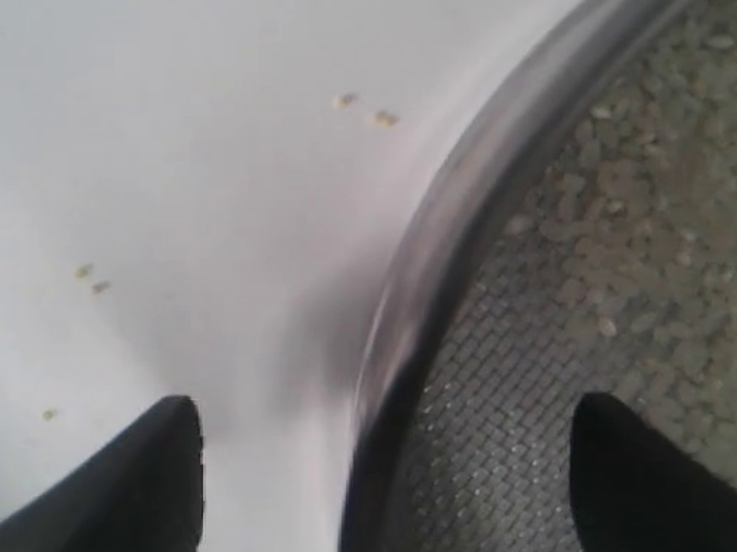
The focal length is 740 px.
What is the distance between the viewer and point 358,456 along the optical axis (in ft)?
0.444

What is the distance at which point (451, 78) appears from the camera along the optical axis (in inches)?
4.73

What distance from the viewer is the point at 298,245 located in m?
0.126

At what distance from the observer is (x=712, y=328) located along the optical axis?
0.431ft

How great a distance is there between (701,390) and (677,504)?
0.188 ft

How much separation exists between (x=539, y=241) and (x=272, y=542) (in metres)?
0.075

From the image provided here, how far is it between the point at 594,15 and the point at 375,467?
8.5cm

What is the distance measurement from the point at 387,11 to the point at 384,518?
0.089 m

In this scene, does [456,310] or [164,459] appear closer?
[164,459]

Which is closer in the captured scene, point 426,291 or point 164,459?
point 164,459

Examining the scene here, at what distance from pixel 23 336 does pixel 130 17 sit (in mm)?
56

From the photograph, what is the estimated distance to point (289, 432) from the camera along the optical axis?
136 millimetres

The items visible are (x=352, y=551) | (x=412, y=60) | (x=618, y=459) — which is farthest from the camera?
(x=352, y=551)

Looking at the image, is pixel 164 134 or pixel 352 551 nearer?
pixel 164 134

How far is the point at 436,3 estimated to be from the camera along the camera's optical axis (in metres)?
0.117

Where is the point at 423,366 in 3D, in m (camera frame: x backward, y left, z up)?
(-0.129, -0.010, -0.016)

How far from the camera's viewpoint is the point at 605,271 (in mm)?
127

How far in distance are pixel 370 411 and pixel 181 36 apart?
70mm

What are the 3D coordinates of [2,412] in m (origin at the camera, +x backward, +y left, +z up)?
(-0.130, 0.063, -0.023)

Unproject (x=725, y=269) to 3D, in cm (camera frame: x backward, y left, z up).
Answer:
(-12.9, -6.2, 0.1)

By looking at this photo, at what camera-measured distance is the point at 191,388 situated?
0.432 feet

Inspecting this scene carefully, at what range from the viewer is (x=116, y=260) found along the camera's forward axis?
0.408ft

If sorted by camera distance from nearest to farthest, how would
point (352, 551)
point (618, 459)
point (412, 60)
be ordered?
1. point (618, 459)
2. point (412, 60)
3. point (352, 551)
